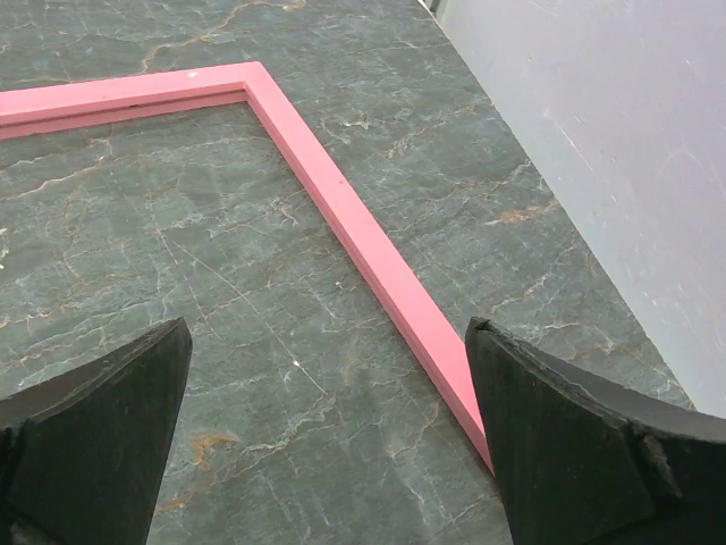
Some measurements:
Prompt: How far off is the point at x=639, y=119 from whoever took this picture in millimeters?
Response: Its depth is about 327 mm.

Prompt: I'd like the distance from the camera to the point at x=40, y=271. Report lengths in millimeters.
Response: About 228 mm from the camera.

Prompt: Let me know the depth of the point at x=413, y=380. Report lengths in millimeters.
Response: I'd estimate 245 mm.

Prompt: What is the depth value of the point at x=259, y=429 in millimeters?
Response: The depth is 211 mm.

